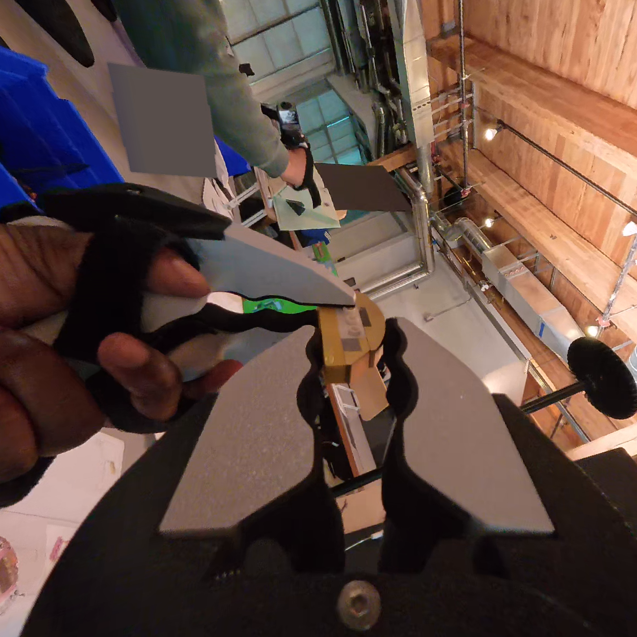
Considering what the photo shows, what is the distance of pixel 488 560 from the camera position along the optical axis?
5.4 cm

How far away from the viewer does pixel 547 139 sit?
357.4 centimetres

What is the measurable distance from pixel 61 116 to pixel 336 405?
69.19 inches

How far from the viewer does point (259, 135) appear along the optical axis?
66.2 centimetres

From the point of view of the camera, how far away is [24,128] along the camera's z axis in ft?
1.569

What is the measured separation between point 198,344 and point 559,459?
0.136m

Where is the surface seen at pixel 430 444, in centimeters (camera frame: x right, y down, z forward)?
(2.5, 2.8, 7.3)

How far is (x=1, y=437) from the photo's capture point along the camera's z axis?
0.107 meters

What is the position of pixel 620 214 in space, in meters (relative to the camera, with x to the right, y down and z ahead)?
(2.651, -0.889, 2.968)

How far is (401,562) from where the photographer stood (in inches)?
15.04

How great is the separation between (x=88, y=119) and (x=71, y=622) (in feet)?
2.548

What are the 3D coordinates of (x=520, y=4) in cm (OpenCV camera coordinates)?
(184.8, -278.5, 336.9)

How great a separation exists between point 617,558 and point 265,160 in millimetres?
738

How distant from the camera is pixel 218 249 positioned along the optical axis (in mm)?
144

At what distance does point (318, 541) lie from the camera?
284 millimetres

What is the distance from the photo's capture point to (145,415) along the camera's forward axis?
5.44 inches

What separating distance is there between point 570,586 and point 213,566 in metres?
0.056
